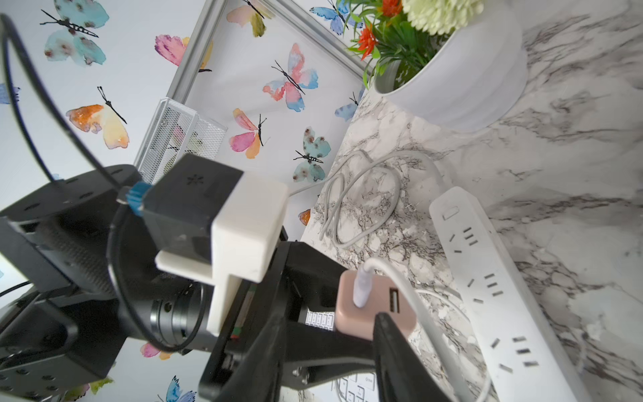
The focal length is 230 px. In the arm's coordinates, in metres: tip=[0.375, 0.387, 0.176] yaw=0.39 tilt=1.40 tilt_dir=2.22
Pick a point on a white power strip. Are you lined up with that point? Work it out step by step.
White power strip: pixel (530, 367)
Going straight down, the gripper lands at: (502, 374)
Error right in the image ≈ 0.018 m
Error up in the image ≈ 0.000 m
Image right, in the arm's axes = (cos(yaw), sin(yaw)) = (cos(0.39), sin(0.39)) = (0.925, 0.380)
Image up, in the arm's axes = (-sin(yaw), cos(yaw)) = (-0.380, 0.925)
Move = error right * image right + error up * image up = 0.018 * (0.925, 0.380) + 0.000 * (-0.380, 0.925) = (0.017, 0.007) m
Target = tip + move = (0.375, 0.387) + (0.017, 0.007) = (0.392, 0.394) m
Length of the move = sqrt(0.017^2 + 0.007^2) = 0.018 m
Lined up (within 0.02 m)? 0.018 < 0.02, so yes
